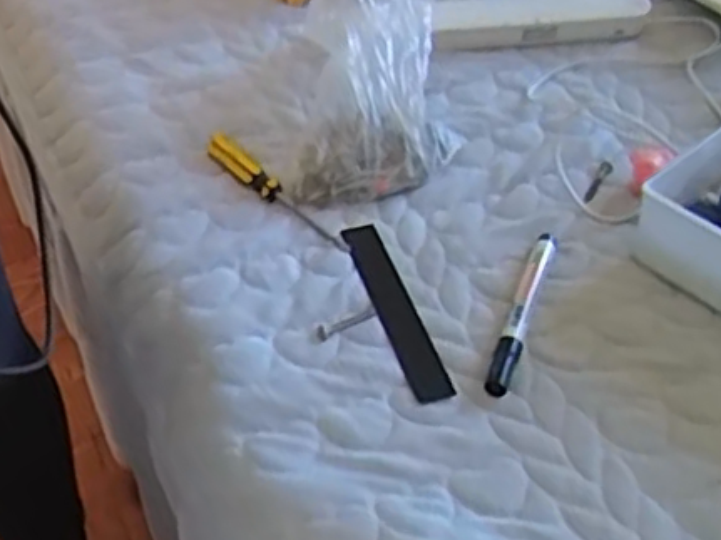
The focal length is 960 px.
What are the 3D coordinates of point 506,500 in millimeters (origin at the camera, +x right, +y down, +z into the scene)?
(76, 121, 504)

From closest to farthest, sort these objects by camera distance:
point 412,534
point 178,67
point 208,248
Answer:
1. point 412,534
2. point 208,248
3. point 178,67

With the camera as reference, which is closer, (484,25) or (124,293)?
(124,293)

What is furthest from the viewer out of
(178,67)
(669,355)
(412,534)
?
(178,67)

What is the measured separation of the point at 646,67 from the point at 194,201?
38.5 cm

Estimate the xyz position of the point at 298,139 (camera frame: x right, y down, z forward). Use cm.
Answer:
(-4.6, -9.6, 70.9)

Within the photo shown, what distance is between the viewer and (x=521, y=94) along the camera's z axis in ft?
2.476

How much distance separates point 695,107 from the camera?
29.44 inches

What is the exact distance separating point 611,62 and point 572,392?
34.5 cm

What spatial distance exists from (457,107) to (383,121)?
3.89 inches

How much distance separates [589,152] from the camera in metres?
0.708

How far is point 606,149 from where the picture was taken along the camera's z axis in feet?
2.307

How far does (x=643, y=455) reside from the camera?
52.9 cm

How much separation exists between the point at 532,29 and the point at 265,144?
0.253m

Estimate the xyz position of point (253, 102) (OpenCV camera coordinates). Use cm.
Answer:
(-8.2, -12.7, 73.1)

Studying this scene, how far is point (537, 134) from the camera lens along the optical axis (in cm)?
72.3

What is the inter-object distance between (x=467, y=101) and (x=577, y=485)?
359mm

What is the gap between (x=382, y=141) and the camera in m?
0.672

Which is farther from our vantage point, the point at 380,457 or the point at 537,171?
the point at 537,171

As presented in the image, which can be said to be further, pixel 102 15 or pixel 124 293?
pixel 102 15

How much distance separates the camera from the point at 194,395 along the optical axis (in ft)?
1.810

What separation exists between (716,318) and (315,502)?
27.8 centimetres

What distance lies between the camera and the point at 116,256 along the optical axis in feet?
2.124
